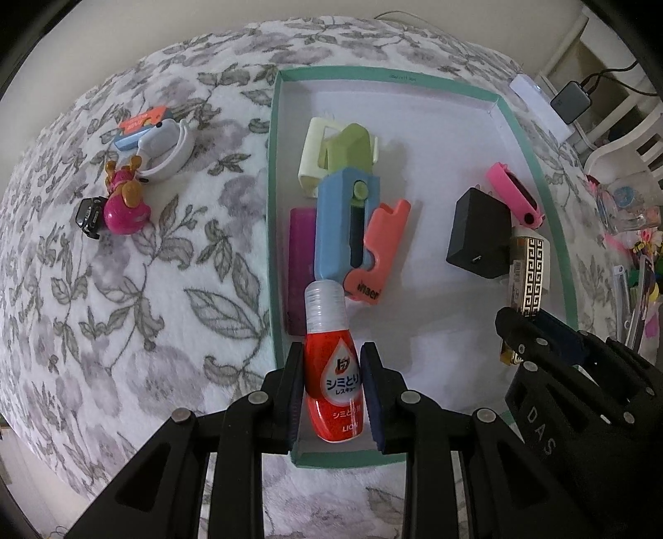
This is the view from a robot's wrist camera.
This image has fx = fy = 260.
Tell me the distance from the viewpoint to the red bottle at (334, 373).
Maybe 105 millimetres.
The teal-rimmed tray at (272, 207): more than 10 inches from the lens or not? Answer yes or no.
no
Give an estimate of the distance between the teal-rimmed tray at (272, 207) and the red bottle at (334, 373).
98 millimetres or so.
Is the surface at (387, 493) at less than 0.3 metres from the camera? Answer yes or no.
yes
